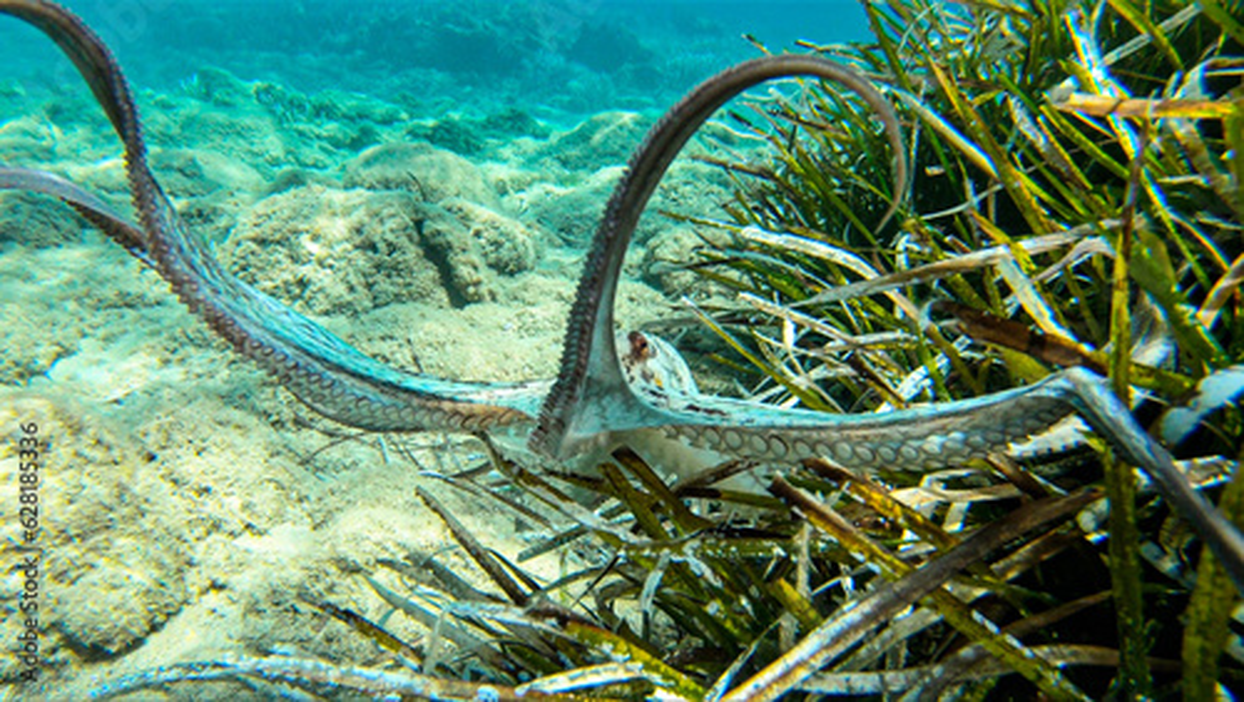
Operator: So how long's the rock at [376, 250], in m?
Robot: Probably 0.60 meters.
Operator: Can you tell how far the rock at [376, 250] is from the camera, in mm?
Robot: Roughly 1249 millimeters.
